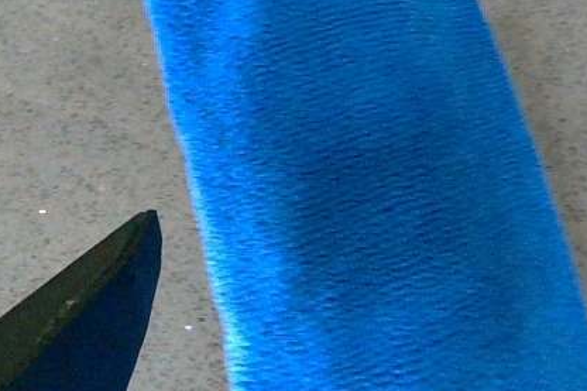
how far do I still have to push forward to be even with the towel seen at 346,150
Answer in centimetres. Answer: 3.9 cm.
